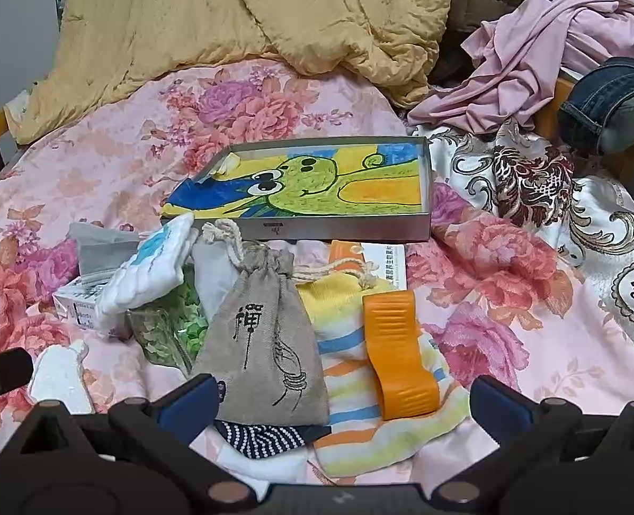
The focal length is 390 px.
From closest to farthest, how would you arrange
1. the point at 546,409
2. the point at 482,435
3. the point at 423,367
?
the point at 546,409 → the point at 482,435 → the point at 423,367

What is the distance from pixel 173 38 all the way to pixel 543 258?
93.6cm

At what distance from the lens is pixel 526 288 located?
1.136 ft

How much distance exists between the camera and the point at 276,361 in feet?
0.908

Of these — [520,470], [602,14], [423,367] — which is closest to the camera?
[520,470]

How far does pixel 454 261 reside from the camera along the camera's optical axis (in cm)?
43.8

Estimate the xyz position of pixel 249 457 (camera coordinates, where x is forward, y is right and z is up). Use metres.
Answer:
(0.249, -0.050, -0.140)

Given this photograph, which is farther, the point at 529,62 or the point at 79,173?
the point at 79,173

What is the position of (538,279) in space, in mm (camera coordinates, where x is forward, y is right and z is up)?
(335, 212, -18)

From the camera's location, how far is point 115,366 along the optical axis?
0.324 m

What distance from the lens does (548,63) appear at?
19.85 inches

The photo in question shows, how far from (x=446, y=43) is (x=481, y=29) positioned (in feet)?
0.439

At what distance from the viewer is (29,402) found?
0.953 ft

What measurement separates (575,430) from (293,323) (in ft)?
0.796

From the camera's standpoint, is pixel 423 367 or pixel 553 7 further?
pixel 553 7

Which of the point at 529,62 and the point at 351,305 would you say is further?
the point at 529,62

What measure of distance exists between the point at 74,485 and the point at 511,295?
376 millimetres

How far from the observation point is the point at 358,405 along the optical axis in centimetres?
29.4

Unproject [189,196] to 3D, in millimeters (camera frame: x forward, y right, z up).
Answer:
(577, -196, 95)

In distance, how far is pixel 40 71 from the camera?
3.728 ft

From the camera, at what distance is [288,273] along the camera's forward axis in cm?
32.0

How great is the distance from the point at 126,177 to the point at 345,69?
518 millimetres

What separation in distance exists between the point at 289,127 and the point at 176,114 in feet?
0.810
